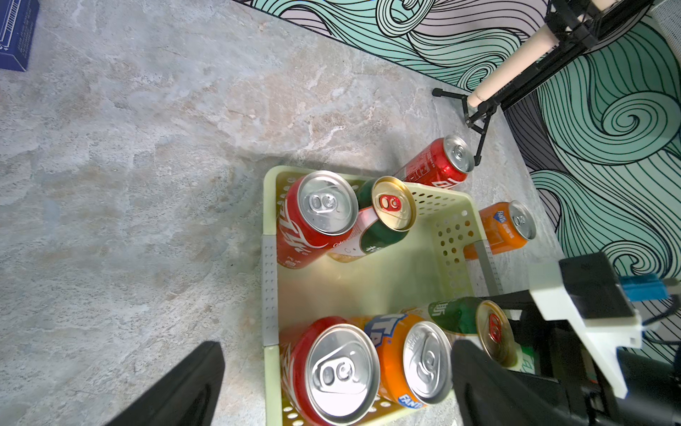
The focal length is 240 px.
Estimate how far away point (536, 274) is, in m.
0.191
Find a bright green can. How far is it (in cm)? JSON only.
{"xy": [386, 218], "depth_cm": 21.8}
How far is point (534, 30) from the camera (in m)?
0.566
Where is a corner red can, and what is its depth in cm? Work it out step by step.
Position in the image: (317, 213)
Edge pixels: (290, 187), (330, 249)
Apparent size = √((330 − 290)² + (249 − 187)²) = 74 px
Real size ≈ 5.7 cm
Distance = focal length × real size ÷ apparent size = 240 × 5.7 ÷ 74 = 18.5 cm
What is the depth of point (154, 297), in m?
0.220
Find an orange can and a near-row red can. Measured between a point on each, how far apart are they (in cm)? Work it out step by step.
Orange can: at (507, 218), depth ≈ 31.7 cm
Near-row red can: at (330, 357), depth ≈ 15.7 cm
Offset across the image ≈ 24.7 cm
Depth offset = 31.7 − 15.7 = 16.0 cm
Distance = √(offset across the image² + depth offset²) = √(24.7² + 16.0²) = 29.4 cm
